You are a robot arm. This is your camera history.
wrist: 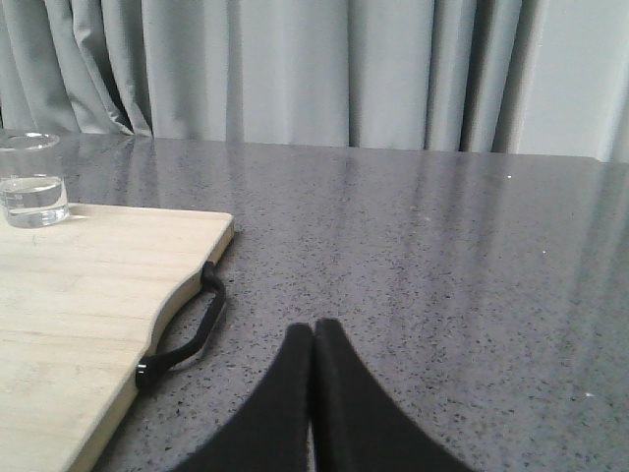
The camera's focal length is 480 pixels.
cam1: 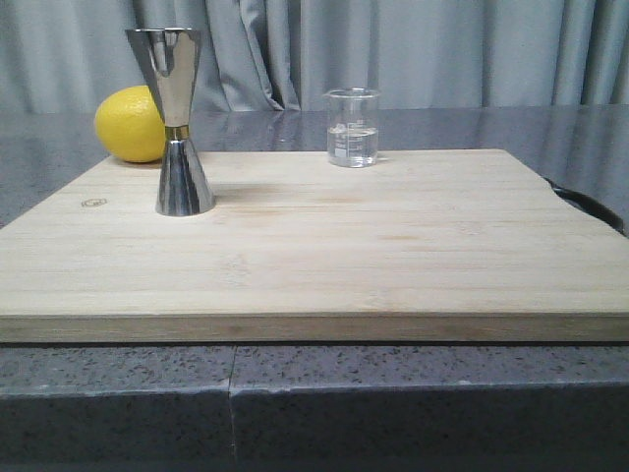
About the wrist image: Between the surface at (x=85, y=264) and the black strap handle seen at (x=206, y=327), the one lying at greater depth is the surface at (x=85, y=264).
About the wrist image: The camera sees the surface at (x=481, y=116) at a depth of sixty-nine centimetres.
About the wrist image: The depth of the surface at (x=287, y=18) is sixty-five centimetres.
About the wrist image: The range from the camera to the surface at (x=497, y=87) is sixty-seven centimetres.
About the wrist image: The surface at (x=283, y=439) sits seven centimetres from the camera.
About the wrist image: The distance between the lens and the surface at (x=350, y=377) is nine centimetres.
